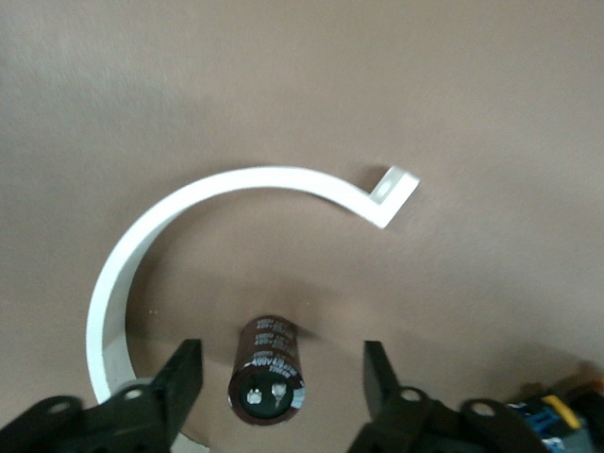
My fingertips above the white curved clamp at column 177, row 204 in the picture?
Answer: No
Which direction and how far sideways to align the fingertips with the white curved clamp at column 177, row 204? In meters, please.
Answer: Left by 0.040 meters
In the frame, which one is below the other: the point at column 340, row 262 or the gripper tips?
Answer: The gripper tips
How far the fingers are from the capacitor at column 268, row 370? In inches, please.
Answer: 1.1 inches
